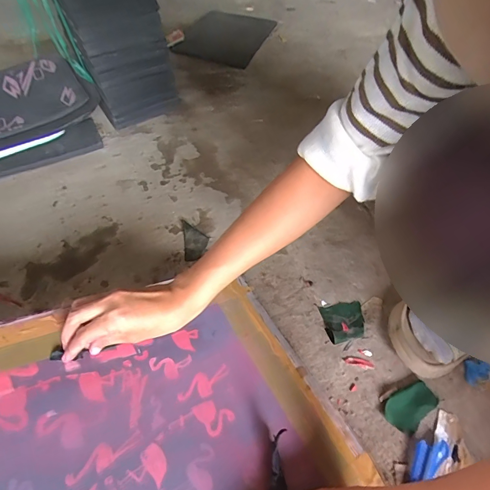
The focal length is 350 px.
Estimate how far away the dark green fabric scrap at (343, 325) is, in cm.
51.2
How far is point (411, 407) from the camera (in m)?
0.438
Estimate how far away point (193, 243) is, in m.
0.593
